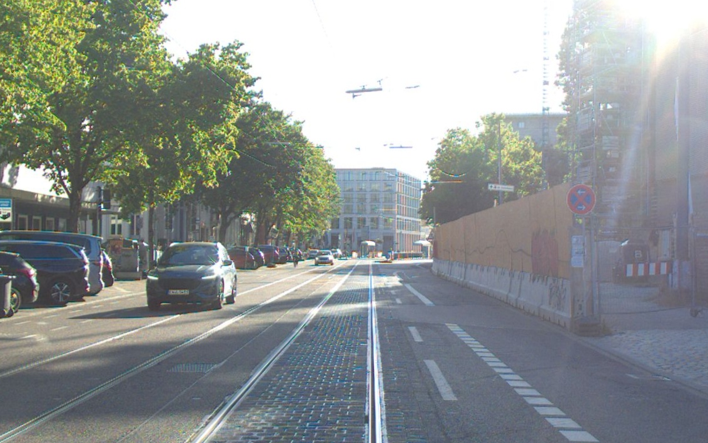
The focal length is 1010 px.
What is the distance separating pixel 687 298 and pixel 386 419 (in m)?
20.0

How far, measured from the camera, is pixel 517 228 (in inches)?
1179

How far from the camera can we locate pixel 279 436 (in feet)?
26.8

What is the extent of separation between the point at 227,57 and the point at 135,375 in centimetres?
2626

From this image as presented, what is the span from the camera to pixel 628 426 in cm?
899

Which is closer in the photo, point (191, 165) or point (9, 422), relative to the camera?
point (9, 422)

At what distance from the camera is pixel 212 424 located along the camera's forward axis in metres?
8.72

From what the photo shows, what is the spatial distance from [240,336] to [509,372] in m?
6.24

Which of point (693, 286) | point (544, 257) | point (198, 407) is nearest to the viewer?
point (198, 407)

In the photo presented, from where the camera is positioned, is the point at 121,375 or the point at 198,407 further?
the point at 121,375

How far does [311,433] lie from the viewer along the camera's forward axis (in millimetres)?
8252

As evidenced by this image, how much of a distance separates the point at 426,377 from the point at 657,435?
4.04 meters

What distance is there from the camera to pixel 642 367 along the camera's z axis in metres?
14.9

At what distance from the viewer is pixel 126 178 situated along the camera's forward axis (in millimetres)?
41348

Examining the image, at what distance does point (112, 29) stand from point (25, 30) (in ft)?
35.4

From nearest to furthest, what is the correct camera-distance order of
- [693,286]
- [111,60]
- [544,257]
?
1. [693,286]
2. [544,257]
3. [111,60]

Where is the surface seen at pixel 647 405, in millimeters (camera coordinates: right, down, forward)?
(3064, 1832, 10395)

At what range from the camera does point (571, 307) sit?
21.5m

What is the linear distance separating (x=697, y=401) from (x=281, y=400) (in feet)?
15.0

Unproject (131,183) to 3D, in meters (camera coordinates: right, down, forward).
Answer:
(-9.01, -1.48, 41.53)

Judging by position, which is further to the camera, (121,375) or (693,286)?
(693,286)

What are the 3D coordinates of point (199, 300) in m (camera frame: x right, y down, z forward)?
(-3.92, 1.91, 25.75)

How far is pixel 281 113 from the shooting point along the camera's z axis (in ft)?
246
